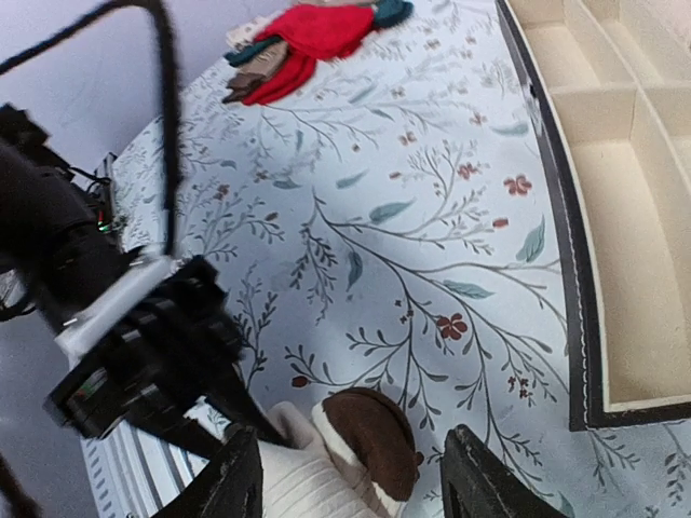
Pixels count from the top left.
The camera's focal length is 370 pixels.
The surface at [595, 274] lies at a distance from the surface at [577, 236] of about 0.018 metres.
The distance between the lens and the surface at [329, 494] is 0.135 metres.
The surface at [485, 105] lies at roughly 0.245 metres from the camera.
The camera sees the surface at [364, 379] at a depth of 0.188 metres.
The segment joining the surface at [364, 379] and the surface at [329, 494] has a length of 0.067 metres.
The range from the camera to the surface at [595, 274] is 0.118 metres.
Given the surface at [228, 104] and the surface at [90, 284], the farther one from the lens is the surface at [228, 104].
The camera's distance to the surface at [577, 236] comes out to 0.129 metres.
